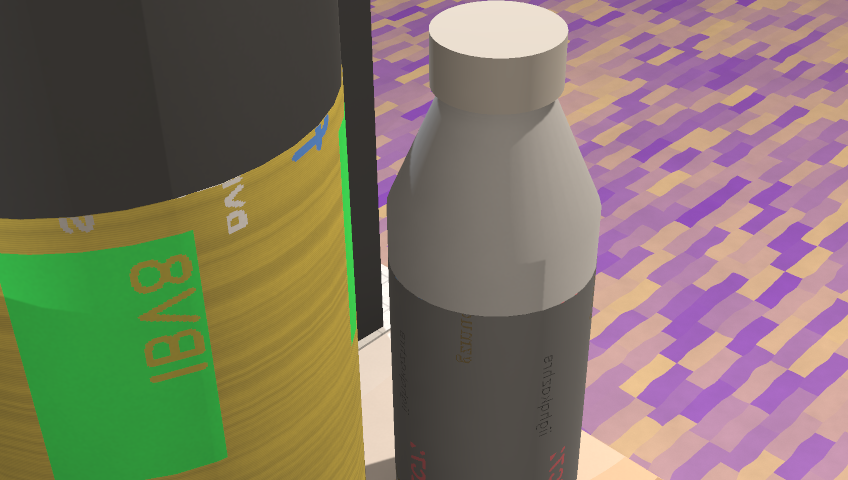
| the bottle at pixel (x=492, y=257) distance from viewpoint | 24.9 cm |
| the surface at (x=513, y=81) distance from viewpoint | 23.6 cm |
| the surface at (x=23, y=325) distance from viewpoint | 18.1 cm |
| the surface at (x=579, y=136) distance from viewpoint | 173.6 cm |
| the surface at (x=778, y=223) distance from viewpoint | 153.5 cm |
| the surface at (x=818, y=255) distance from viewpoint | 147.3 cm |
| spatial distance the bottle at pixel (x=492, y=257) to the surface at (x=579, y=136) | 151.1 cm |
